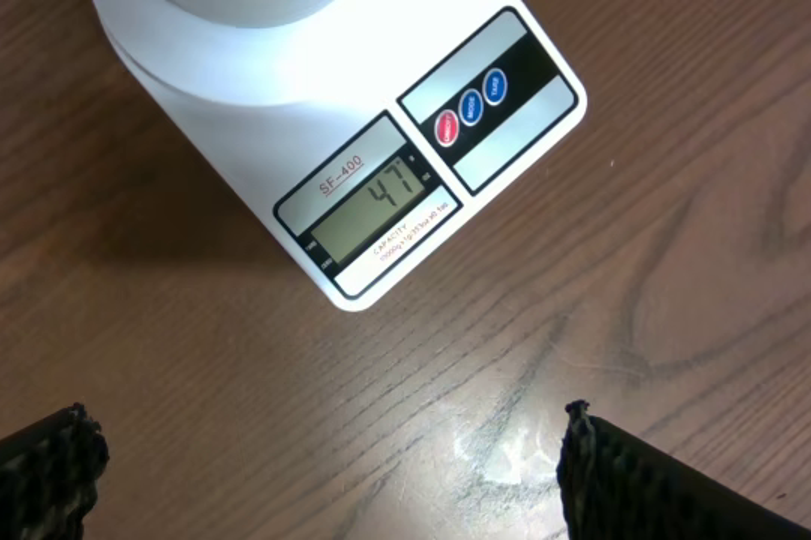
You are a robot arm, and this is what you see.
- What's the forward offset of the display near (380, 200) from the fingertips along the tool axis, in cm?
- Roughly 14 centimeters ahead of the tips.
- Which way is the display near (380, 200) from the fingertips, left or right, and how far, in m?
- From here, 0.02 meters right.
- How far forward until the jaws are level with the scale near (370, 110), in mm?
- Looks like 151 millimeters.
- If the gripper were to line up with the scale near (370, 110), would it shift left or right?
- The answer is right.
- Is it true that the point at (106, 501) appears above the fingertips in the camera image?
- No.
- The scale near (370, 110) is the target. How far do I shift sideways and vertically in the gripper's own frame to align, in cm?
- Go 2 centimeters right and 4 centimeters up.
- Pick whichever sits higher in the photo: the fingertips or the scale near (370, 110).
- The scale near (370, 110) is higher in the photo.
